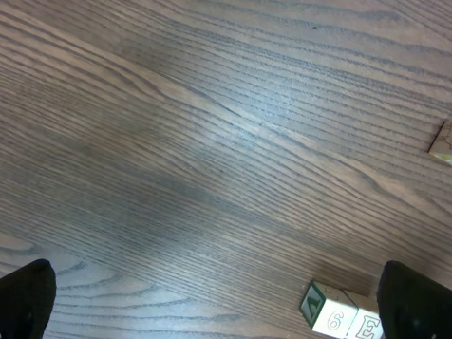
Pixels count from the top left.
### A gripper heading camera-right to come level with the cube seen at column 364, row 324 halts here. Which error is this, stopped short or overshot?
stopped short

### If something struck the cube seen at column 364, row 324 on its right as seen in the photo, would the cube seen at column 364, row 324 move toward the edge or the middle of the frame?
the middle

